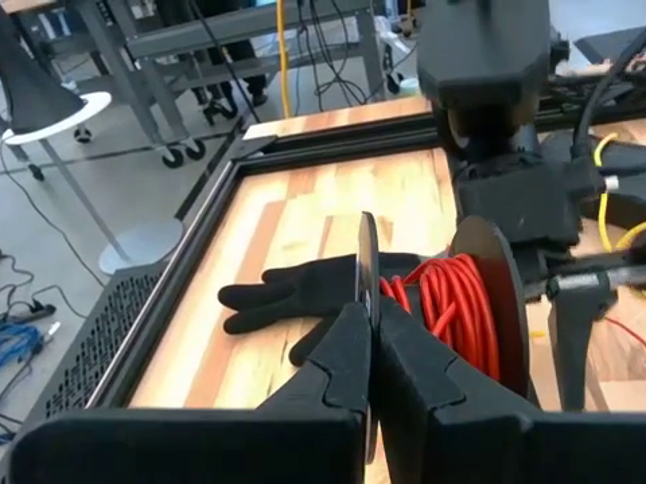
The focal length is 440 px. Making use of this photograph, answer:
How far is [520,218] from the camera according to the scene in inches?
7.72

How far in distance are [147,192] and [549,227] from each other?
8.187 ft

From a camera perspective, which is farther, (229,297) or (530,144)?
(229,297)

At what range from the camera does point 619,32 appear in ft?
8.335

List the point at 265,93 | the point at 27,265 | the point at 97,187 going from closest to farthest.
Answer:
the point at 27,265 → the point at 97,187 → the point at 265,93

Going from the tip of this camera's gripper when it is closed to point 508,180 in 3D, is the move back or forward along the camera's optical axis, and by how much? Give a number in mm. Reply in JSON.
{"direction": "forward", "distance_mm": 91}

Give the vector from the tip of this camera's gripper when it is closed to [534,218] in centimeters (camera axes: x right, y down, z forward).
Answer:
(8.3, -3.1, 8.4)

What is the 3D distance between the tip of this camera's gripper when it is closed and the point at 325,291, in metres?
0.279

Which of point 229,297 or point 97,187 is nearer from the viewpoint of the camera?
point 229,297

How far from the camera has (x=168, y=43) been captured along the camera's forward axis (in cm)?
214.9

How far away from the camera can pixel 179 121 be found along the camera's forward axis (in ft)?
8.181

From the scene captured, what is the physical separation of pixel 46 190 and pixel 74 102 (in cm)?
148.8

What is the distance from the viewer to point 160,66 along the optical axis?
92.57 inches

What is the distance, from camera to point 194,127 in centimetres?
295.0

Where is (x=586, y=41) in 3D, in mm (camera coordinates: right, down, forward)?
(1584, -1211, 2573)

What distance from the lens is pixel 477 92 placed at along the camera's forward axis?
198 millimetres

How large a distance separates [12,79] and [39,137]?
20.2 centimetres

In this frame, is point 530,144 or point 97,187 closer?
point 530,144

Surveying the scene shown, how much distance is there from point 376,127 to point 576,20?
3115mm

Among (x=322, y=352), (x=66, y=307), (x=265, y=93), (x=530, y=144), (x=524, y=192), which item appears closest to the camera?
(x=322, y=352)

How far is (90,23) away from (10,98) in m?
0.875

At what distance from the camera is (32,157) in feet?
10.090

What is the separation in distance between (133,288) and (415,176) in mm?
557

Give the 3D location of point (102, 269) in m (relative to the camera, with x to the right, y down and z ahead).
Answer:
(-0.944, 0.119, 1.886)

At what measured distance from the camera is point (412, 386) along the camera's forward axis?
0.221ft

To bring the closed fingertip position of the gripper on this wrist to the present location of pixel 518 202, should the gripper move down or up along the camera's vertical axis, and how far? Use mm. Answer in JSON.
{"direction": "up", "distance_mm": 38}

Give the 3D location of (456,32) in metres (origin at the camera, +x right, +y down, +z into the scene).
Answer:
(0.063, -0.099, 0.204)
